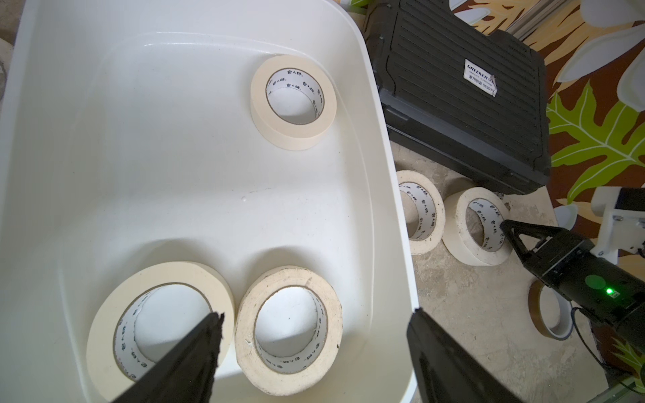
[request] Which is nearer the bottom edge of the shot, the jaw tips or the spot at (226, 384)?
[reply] The spot at (226, 384) is nearer the bottom of the shot than the jaw tips.
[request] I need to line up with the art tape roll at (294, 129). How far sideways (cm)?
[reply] Estimate: 3.3 cm left.
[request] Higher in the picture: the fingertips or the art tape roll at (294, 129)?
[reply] The art tape roll at (294, 129) is higher in the picture.
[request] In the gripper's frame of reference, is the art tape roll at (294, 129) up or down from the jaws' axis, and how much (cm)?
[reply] It's 3.0 cm up.
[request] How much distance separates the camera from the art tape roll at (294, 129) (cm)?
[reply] 29.2 cm or so.
